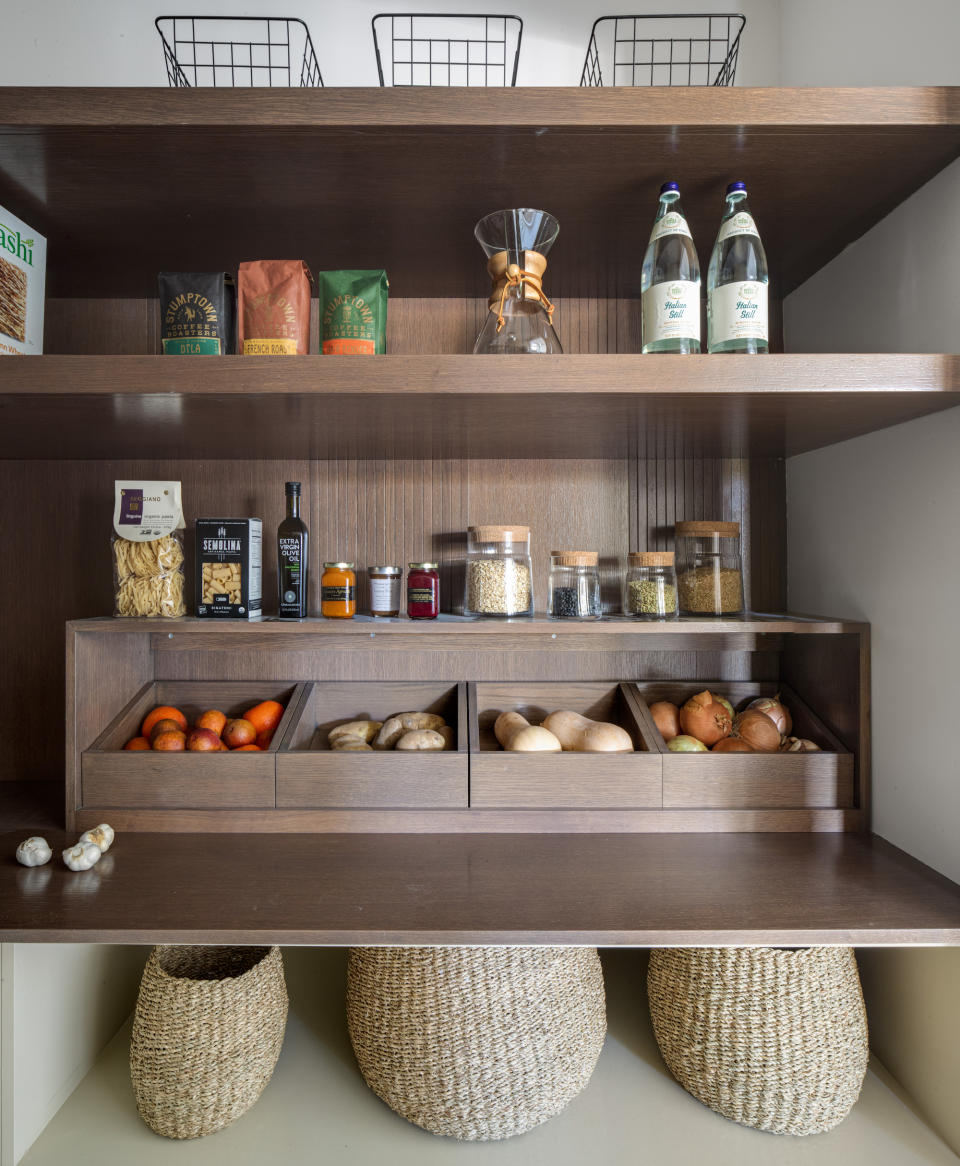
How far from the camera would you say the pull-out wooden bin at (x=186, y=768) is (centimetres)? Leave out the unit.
136.5
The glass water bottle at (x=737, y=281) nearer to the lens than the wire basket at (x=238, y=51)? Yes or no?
yes
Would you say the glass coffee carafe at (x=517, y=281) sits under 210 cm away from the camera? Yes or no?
yes
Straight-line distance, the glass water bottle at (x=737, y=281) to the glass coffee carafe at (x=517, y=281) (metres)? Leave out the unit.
0.335
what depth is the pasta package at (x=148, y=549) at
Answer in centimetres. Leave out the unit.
142.7
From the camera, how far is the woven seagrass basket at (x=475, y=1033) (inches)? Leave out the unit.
49.5
